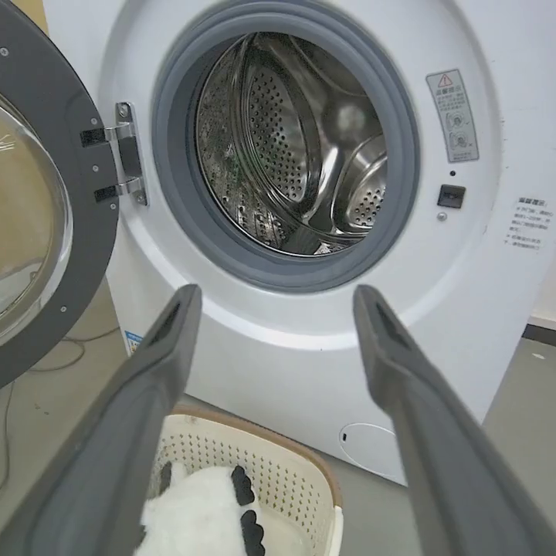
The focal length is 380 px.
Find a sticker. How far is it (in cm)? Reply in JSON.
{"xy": [445, 82], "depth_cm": 32.8}
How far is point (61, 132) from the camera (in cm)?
43.5
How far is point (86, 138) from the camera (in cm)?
46.8
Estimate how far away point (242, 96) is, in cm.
82.9
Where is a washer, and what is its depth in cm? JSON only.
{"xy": [276, 151], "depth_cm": 85.0}
